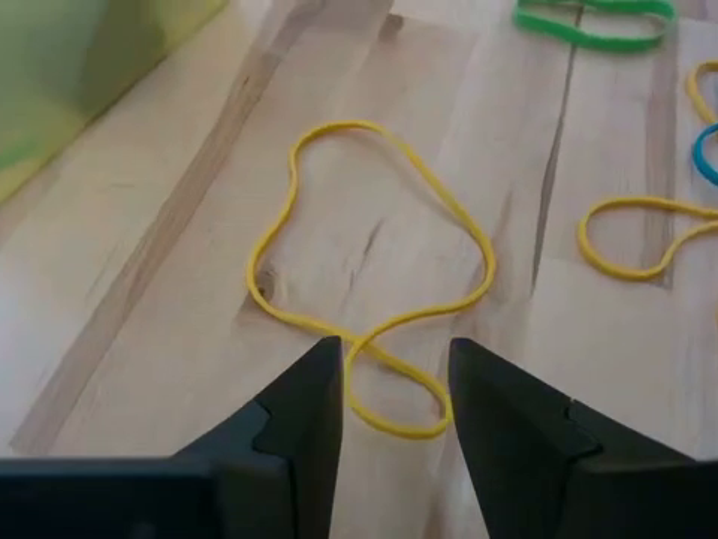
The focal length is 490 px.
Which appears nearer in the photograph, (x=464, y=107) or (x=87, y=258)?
(x=87, y=258)

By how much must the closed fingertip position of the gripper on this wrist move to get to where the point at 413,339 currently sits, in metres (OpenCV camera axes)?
(0.008, 0.001, 0.039)

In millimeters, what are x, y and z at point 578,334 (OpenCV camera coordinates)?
(68, 20, 150)

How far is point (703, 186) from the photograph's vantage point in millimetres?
180

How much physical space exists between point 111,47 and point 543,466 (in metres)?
0.204

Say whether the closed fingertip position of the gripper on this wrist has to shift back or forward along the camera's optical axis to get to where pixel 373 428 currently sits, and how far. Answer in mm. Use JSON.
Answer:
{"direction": "forward", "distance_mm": 26}

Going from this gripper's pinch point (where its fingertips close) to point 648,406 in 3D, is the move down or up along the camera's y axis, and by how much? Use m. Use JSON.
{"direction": "down", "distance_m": 0.019}

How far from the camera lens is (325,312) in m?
0.153

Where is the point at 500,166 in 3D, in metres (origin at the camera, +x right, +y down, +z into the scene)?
(0.053, -0.039, 0.183)

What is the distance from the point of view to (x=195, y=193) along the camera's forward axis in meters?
0.175

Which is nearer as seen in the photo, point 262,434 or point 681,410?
point 262,434

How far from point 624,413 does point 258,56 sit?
0.643 ft

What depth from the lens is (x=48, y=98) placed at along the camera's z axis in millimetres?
171

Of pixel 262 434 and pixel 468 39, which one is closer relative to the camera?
pixel 262 434

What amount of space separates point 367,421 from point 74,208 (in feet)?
0.418

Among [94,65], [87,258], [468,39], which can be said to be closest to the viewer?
[87,258]

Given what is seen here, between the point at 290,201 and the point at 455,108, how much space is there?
80mm

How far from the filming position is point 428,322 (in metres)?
0.152

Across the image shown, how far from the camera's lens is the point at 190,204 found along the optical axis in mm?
173

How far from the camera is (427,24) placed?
0.226 m

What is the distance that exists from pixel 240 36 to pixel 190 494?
8.89 inches

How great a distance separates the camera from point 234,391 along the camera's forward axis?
14.0cm

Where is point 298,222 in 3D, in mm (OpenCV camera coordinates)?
(-21, -16, 170)

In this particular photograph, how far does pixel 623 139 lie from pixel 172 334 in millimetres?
181

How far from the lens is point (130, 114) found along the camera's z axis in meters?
0.195

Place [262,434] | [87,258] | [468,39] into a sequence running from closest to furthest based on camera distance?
[262,434] < [87,258] < [468,39]

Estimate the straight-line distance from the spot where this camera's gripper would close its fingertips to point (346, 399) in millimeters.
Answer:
37
